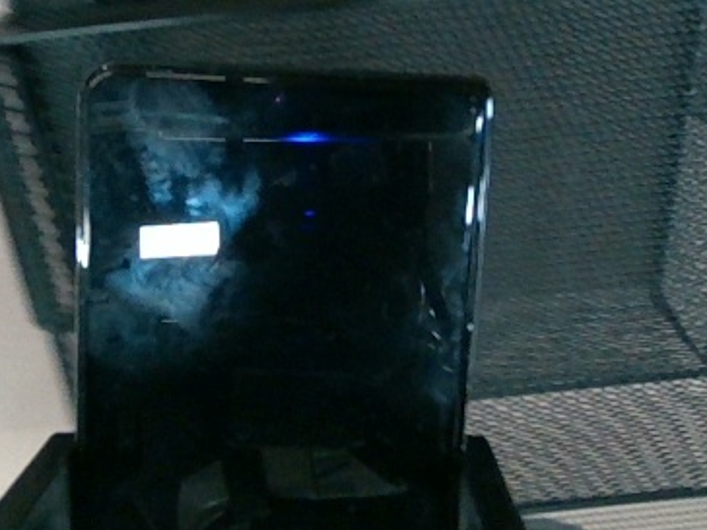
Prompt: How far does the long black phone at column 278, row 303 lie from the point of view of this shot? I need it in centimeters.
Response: Close to 13.0 cm.

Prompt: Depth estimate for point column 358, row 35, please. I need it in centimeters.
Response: 30.5 cm.

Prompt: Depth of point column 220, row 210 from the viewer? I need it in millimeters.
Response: The depth is 125 mm.

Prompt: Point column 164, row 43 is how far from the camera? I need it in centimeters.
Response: Close to 17.4 cm.

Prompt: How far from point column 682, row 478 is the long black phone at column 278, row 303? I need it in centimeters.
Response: approx 22.3 cm

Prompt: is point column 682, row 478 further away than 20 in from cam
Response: no

